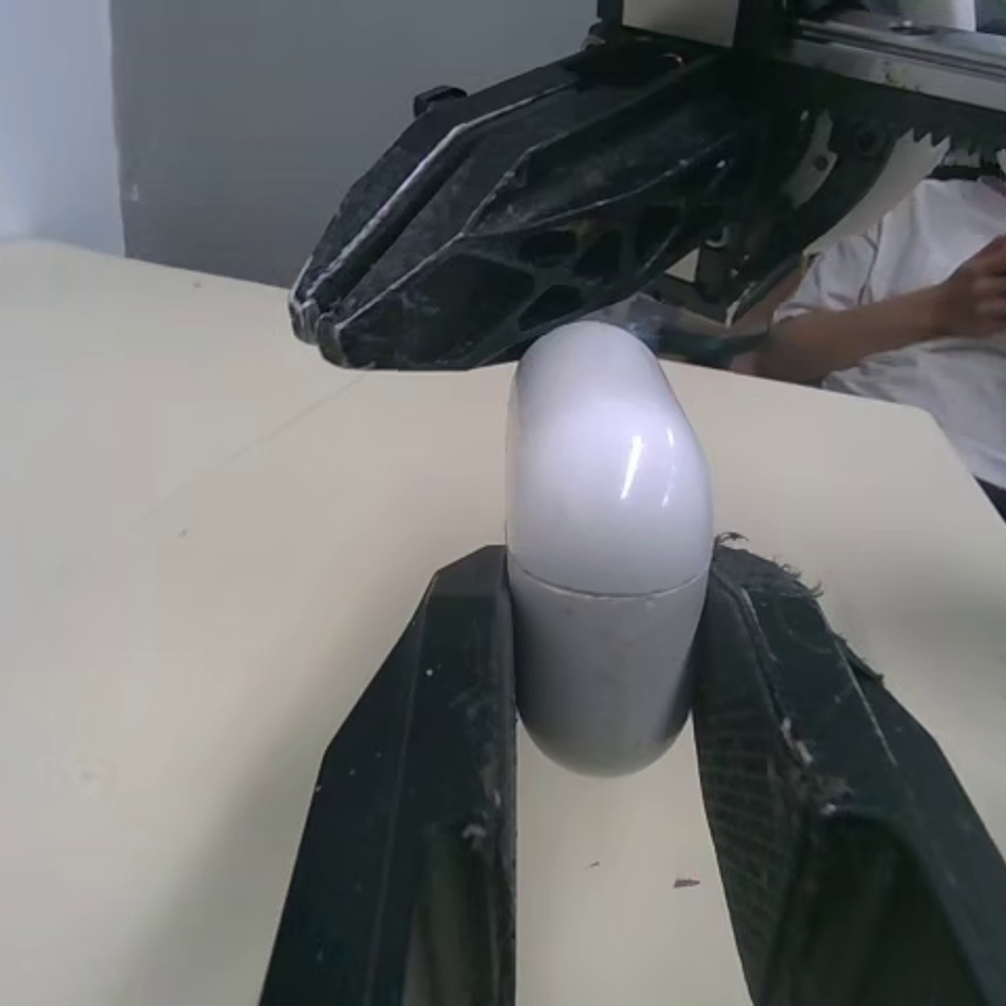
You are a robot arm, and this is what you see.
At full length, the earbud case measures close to 4.8 cm.
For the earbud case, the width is 1.9 cm.
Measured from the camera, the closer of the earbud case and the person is the earbud case.
